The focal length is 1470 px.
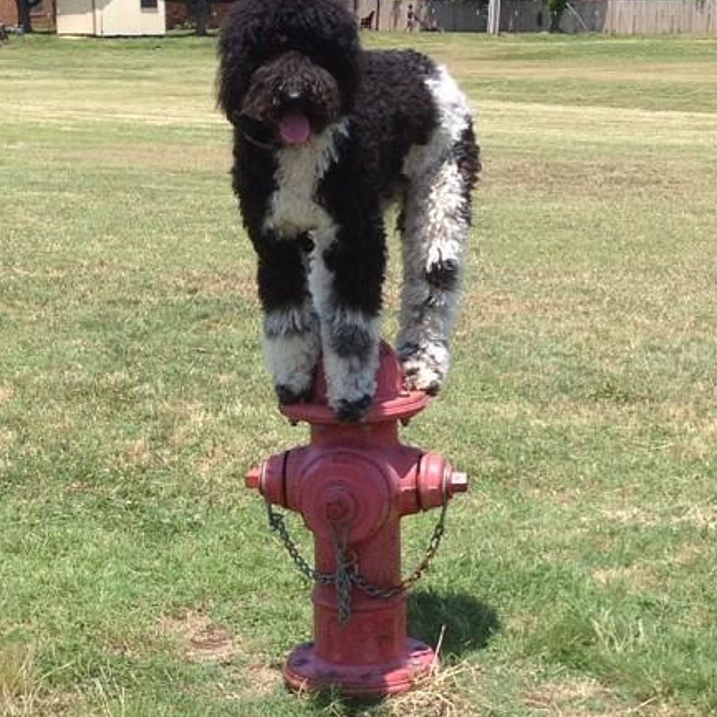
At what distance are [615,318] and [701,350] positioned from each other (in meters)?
0.99

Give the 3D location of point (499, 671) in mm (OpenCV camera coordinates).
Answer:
(409, 908, 4256)

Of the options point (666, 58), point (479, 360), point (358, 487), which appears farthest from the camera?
point (666, 58)

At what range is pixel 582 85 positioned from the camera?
125 ft

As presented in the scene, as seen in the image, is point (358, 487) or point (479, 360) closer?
point (358, 487)

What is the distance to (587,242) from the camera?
12.5 m

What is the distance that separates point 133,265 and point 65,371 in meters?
3.33

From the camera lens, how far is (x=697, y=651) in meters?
4.34

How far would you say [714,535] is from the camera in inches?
212

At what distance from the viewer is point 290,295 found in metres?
3.96

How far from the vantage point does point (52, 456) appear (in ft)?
20.7

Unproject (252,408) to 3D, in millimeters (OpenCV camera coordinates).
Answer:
(-507, 238, 7028)

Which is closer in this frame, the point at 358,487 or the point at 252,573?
the point at 358,487

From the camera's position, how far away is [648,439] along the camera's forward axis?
261 inches

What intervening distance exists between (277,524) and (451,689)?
27.0 inches

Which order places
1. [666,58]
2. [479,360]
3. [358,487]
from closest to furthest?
[358,487] < [479,360] < [666,58]

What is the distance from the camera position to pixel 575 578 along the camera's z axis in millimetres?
4970

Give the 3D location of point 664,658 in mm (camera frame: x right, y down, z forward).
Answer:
(894, 875, 4282)

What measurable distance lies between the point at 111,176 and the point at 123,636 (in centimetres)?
1339

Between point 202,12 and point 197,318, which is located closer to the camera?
point 197,318

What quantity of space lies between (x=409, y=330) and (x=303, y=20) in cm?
106

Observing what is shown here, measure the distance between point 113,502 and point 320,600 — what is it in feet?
6.13

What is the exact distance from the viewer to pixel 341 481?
3.96 meters
